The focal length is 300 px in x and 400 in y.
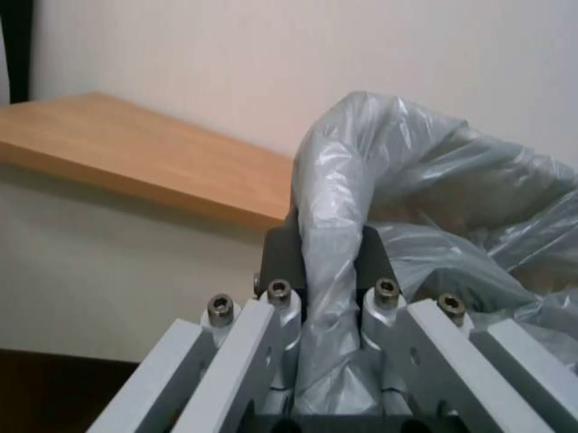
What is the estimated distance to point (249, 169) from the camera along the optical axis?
38.2cm

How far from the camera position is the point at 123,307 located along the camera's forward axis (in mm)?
279

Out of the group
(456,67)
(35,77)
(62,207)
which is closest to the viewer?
(62,207)

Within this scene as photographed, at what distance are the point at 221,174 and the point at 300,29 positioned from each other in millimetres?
355

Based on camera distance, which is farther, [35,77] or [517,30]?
[517,30]

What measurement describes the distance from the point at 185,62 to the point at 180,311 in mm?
382

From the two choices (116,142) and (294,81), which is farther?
(294,81)

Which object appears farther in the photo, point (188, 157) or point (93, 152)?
point (188, 157)

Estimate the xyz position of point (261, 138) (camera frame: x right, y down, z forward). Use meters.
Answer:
(-0.056, -0.119, 0.597)

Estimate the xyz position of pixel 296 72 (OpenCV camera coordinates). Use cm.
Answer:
(1.5, -21.5, 58.1)

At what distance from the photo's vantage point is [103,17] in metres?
0.50

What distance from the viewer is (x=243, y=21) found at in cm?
54.2

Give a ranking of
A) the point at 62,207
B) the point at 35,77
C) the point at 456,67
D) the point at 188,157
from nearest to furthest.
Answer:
the point at 62,207
the point at 188,157
the point at 35,77
the point at 456,67

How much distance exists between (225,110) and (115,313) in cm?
37.0

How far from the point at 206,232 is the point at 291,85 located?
38.8cm

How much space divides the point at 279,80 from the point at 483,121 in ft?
1.61

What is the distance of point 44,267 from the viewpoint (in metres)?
0.25

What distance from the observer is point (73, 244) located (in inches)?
9.88

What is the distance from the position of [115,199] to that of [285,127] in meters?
0.40

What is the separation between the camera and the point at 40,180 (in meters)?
0.23

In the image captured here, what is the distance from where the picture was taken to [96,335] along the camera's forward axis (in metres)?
0.28

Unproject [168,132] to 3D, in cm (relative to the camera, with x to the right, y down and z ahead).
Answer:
(-16.5, -8.7, 40.0)

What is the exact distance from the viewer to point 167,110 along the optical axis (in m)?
0.55
